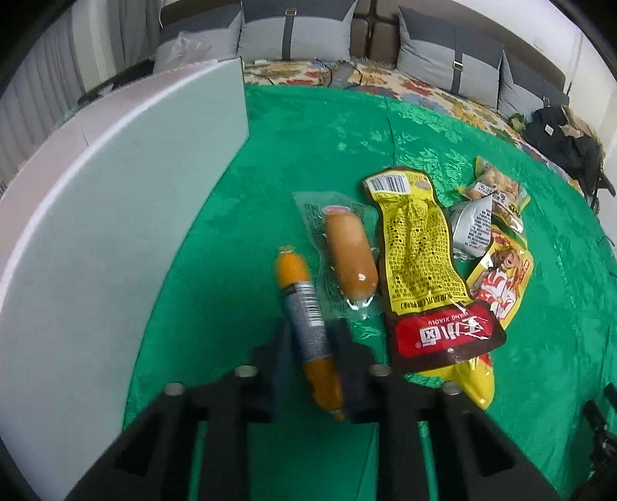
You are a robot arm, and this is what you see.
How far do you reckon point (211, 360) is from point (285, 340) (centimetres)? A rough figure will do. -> 5
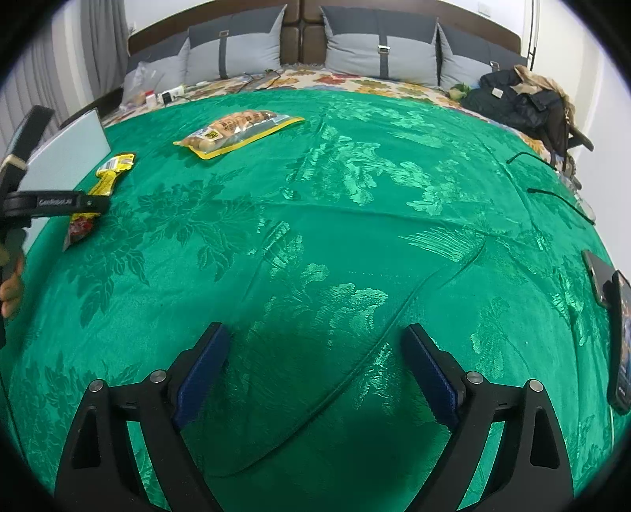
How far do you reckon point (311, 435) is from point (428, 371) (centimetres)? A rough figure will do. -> 6
